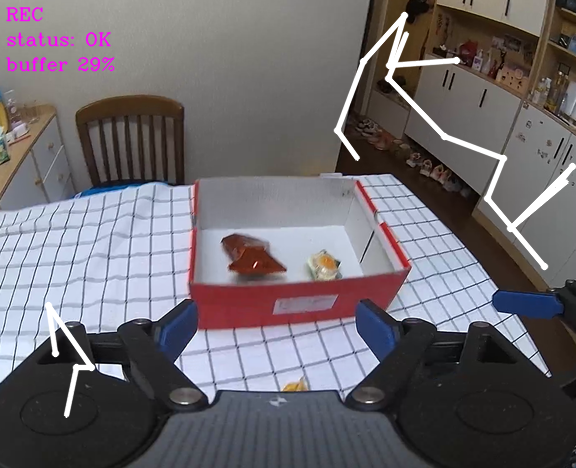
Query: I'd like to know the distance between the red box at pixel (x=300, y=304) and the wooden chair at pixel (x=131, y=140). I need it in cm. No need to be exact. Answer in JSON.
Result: {"result_cm": 104}
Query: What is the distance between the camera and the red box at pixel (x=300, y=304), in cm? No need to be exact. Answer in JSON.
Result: {"result_cm": 38}
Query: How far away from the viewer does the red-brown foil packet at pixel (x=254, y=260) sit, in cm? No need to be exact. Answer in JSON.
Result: {"result_cm": 44}
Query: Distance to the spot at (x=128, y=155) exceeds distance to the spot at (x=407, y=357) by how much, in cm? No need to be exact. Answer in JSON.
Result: {"result_cm": 102}
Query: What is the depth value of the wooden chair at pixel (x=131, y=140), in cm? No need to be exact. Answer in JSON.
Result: {"result_cm": 108}
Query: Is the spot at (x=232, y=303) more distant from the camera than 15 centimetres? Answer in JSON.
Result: {"result": true}
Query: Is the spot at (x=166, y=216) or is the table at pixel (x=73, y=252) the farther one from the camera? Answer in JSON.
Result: {"result": "spot at (x=166, y=216)"}
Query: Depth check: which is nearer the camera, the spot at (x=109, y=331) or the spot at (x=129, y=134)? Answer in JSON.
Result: {"result": "spot at (x=109, y=331)"}
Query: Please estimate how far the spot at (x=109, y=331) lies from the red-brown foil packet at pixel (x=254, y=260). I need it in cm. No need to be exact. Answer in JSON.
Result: {"result_cm": 23}
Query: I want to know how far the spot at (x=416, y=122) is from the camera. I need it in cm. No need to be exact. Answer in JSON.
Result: {"result_cm": 242}
